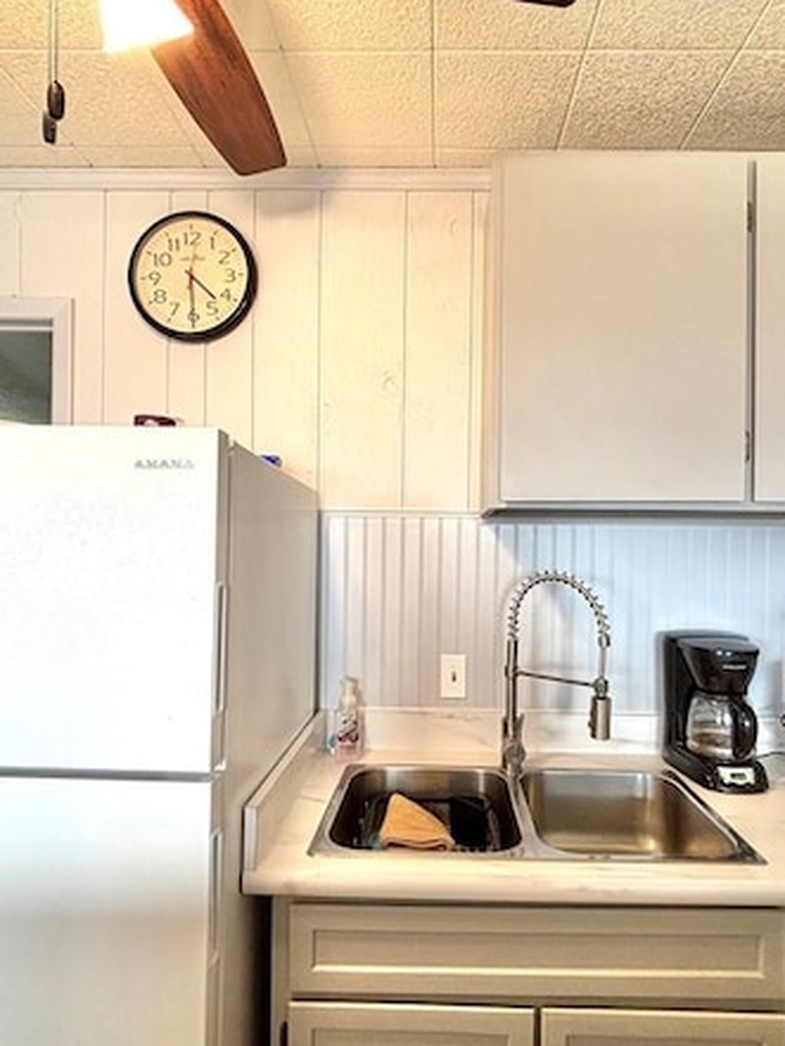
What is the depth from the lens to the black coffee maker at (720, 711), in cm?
139.8
